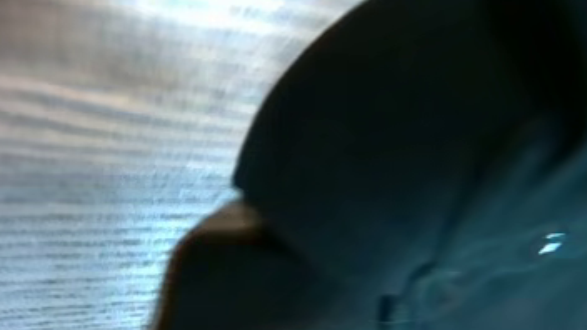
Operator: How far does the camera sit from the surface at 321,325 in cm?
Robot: 14.2 cm
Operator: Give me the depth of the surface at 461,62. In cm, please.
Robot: 13.8 cm
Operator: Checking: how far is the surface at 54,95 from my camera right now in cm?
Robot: 12.3 cm
